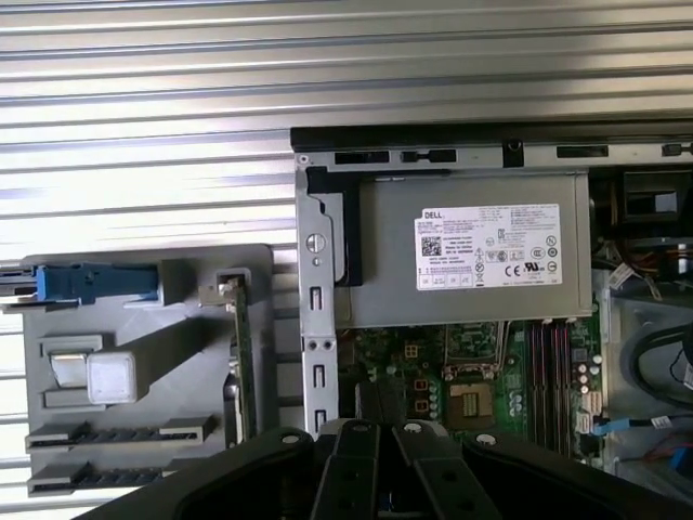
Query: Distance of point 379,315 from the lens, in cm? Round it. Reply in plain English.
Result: 22 cm or so.
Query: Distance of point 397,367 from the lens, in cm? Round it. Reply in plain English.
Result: 37 cm or so.
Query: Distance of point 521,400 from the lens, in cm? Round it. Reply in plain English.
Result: 37 cm or so.
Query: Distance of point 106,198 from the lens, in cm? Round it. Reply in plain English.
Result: 37 cm or so.
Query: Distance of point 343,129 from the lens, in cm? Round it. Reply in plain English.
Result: 21 cm or so.
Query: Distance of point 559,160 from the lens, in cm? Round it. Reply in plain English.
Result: 21 cm or so.
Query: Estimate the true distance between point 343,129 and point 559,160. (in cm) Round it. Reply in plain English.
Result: Estimated: 11 cm.
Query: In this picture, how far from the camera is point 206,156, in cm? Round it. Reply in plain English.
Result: Looks like 38 cm.
